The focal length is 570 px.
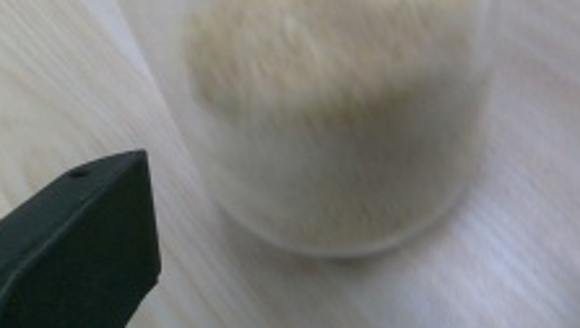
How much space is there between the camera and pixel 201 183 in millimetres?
131

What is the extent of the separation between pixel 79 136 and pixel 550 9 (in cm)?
12.2

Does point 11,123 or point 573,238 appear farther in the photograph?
point 11,123

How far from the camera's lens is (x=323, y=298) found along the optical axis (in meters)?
0.11

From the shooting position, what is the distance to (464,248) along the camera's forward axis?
0.371 feet

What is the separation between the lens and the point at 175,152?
0.447 ft

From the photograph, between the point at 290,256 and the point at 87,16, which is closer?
the point at 290,256

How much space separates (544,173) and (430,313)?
4.0 centimetres

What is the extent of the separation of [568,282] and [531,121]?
0.04m

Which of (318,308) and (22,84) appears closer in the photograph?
(318,308)

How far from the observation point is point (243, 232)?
4.87 inches

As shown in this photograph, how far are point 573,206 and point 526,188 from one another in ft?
0.03

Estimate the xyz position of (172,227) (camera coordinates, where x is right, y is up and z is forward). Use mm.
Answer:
(-24, -13, 127)

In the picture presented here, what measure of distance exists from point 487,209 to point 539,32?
51mm

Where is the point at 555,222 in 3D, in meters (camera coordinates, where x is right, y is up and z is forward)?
(0.055, -0.012, 0.112)

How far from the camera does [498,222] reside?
114 millimetres

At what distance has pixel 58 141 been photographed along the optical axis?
0.14m

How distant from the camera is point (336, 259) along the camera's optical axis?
0.12m

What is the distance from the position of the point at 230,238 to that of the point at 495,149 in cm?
6.1

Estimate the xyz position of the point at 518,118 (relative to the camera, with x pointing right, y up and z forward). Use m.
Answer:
(0.053, 0.010, 0.125)

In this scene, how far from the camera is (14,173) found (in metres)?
0.14
